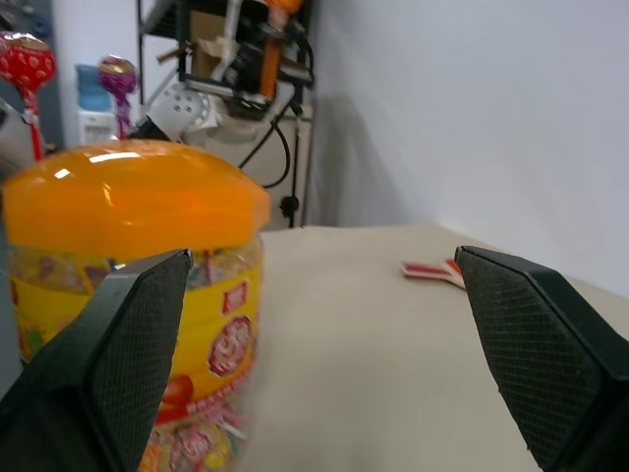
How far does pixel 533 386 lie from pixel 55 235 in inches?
7.32

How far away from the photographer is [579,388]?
0.059m

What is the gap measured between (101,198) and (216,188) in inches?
2.06

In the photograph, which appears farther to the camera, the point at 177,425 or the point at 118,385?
the point at 177,425

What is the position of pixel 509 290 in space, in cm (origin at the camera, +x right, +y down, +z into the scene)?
(4.1, 1.2, 7.8)

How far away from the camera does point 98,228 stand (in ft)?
0.548

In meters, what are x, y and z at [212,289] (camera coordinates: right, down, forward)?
(-0.049, 0.029, 0.194)

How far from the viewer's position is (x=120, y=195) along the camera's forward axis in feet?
0.563

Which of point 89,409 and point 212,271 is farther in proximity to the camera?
point 212,271

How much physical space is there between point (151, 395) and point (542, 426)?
0.072 meters

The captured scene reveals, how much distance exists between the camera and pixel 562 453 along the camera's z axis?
6.3cm

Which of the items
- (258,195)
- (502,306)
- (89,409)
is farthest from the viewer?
(258,195)

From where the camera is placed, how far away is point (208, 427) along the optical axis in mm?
227

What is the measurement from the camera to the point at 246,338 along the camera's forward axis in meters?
0.228

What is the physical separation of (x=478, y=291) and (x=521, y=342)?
0.070ft

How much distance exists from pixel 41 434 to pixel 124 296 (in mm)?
24

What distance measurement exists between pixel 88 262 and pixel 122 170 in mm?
45

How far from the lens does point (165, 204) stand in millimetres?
175

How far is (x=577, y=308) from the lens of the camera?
2.60 inches

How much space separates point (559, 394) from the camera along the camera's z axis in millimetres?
63

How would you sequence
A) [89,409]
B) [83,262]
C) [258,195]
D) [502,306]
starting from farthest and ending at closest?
[258,195], [83,262], [502,306], [89,409]

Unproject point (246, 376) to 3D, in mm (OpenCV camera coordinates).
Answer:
(-39, 89, 240)
